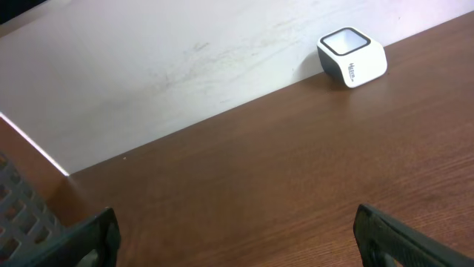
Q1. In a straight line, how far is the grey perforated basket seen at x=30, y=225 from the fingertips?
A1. 0.34 meters

